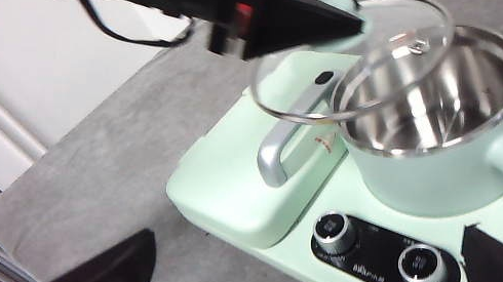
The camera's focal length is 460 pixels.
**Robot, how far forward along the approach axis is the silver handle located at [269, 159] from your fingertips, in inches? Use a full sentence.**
Counting only the direction the gripper points, the silver handle located at [269, 159] is ahead of the jaw tips by 11.1 in.

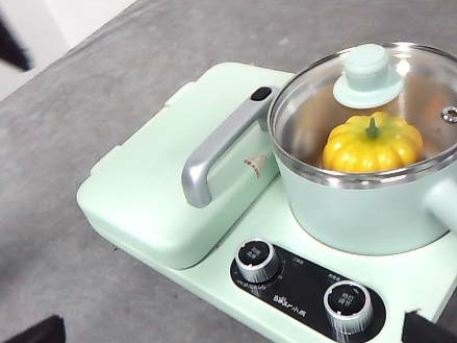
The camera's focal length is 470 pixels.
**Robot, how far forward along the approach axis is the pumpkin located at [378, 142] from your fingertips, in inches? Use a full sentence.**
Counting only the direction the gripper points, the pumpkin located at [378, 142] is ahead of the jaw tips by 10.3 in.

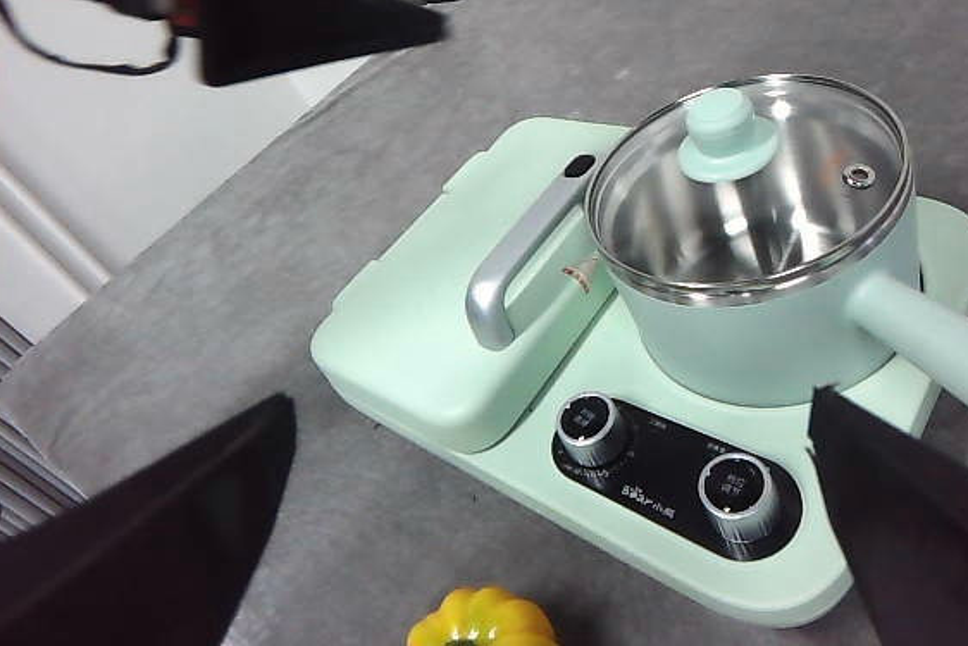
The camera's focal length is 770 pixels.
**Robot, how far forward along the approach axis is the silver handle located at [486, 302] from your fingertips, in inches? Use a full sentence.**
Counting only the direction the gripper points, the silver handle located at [486, 302] is ahead of the jaw tips by 11.0 in.

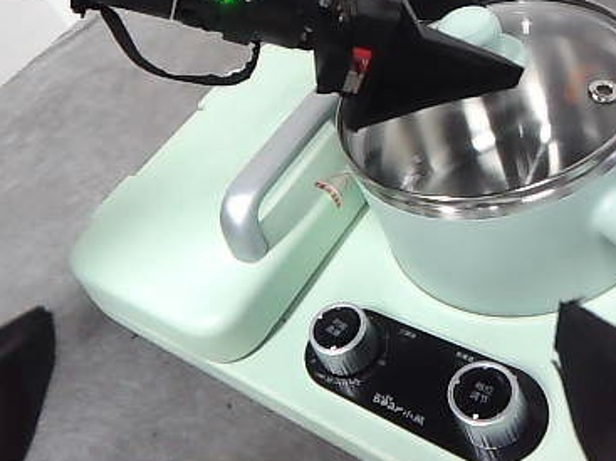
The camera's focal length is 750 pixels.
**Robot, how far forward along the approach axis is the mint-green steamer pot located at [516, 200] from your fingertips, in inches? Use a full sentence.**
Counting only the direction the gripper points, the mint-green steamer pot located at [516, 200] is ahead of the jaw tips by 7.8 in.

